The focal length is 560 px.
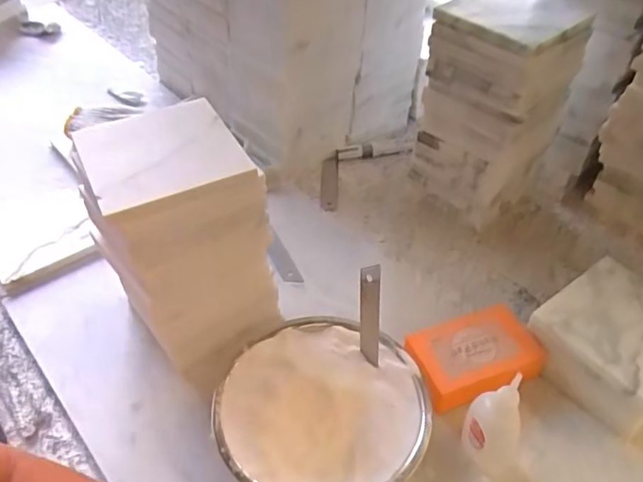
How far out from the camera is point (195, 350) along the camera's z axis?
1.451ft

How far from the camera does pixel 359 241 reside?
0.58 metres

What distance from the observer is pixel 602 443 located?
0.42 metres

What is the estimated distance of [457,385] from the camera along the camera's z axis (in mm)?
419

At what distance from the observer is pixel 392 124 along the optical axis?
740 mm

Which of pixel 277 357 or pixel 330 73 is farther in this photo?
pixel 330 73

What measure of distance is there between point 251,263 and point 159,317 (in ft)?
0.26

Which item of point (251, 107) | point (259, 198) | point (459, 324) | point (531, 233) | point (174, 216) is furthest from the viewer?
point (251, 107)

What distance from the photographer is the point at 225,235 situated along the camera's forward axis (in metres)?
0.40

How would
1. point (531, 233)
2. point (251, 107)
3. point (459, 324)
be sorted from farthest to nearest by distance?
point (251, 107), point (531, 233), point (459, 324)

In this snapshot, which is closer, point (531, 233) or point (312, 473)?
point (312, 473)

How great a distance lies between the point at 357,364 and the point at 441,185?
254 millimetres

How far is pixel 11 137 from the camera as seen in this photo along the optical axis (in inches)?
27.66

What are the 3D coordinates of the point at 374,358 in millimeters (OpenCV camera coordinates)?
(41, 90, 430)

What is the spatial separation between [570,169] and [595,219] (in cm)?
6.1

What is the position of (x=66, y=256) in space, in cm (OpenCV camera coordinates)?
(-24.7, 1.6, 54.8)

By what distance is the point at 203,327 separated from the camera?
43.9 cm

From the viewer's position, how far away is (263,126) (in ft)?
2.17

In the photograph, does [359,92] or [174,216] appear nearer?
[174,216]

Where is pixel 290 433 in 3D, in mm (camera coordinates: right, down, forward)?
(-22, 135, 389)

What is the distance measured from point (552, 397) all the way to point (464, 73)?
28.7 cm

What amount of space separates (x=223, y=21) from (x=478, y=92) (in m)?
0.28

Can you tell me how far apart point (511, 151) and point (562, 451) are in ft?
0.88
